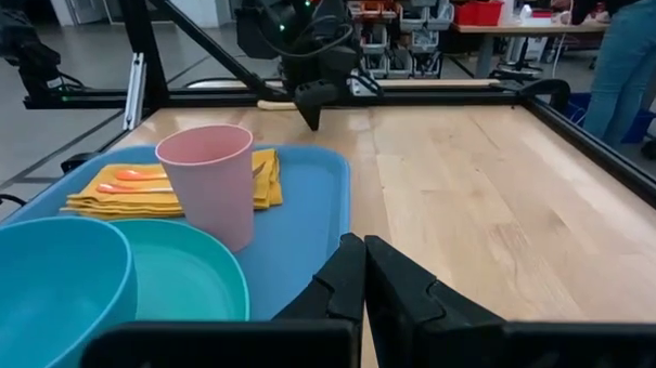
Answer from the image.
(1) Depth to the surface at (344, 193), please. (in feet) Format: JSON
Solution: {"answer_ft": 1.3}
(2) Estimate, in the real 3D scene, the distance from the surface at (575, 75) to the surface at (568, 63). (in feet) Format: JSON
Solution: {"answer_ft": 1.5}
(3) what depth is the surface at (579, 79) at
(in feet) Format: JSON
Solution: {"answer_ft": 10.5}
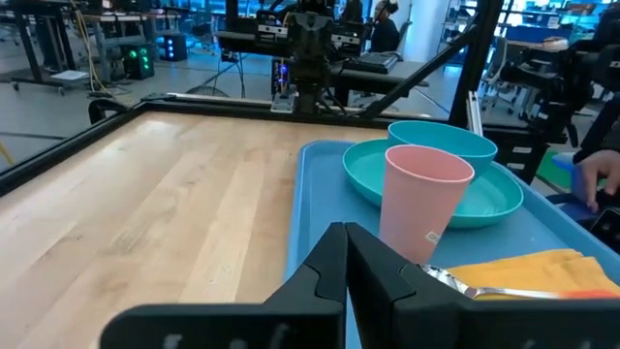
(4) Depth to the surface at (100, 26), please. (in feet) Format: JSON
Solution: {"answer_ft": 13.6}
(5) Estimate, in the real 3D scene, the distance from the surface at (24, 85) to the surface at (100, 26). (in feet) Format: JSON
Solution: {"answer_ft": 4.0}
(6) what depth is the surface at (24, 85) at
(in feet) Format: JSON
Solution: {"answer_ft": 13.2}
